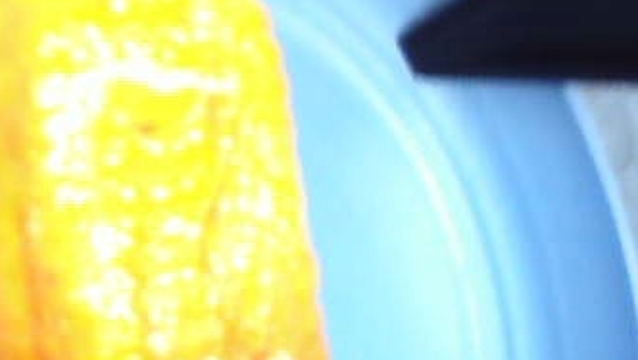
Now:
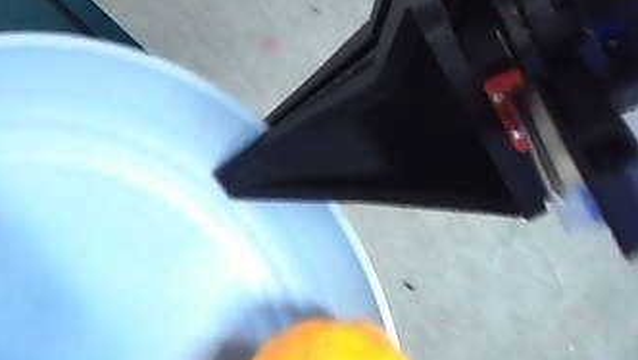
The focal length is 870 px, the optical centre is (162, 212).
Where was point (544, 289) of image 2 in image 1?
out of view
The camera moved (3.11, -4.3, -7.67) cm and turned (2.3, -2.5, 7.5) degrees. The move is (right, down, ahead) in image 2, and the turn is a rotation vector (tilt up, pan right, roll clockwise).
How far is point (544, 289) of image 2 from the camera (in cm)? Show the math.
Same point in image 1: out of view, so can't triangulate
Estimated depth ≈ 42.5 cm
